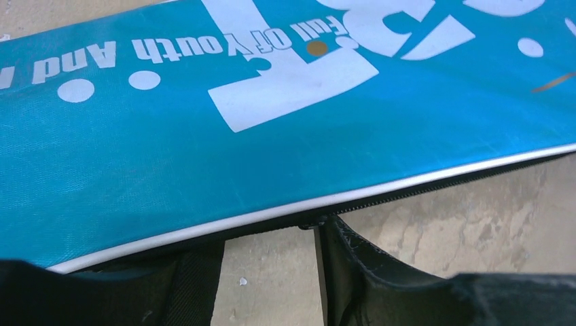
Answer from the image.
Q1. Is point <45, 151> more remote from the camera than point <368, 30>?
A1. no

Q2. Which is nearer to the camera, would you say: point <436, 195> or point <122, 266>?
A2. point <122, 266>

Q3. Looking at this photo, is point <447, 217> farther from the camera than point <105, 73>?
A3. yes

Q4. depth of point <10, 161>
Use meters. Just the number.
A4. 0.103

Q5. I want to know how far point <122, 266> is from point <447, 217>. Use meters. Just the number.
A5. 0.270

